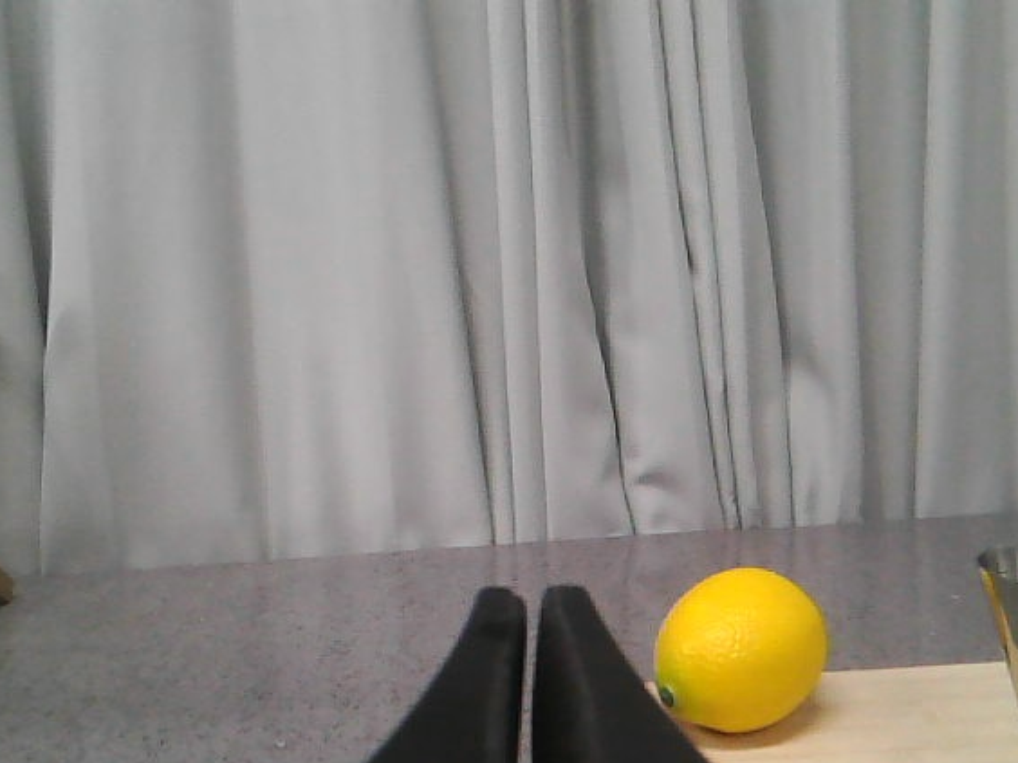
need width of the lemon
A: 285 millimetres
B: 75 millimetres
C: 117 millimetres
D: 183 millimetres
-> B: 75 millimetres
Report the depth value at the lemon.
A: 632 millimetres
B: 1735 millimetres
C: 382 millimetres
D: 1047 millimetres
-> C: 382 millimetres
